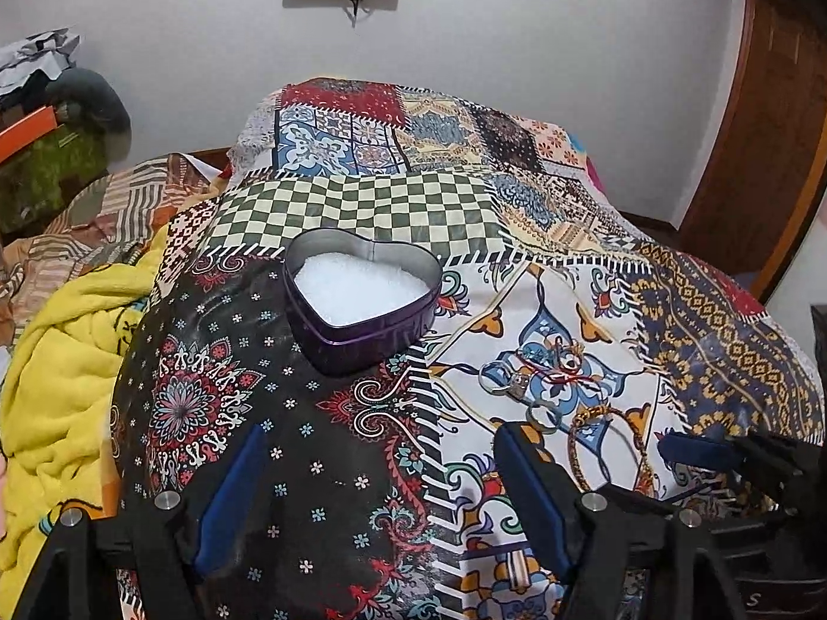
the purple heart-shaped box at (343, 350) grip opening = 8.7cm
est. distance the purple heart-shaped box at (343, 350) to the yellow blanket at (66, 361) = 26.7cm
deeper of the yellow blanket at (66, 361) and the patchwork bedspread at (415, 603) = the yellow blanket
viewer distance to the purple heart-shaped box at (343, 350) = 18.6cm
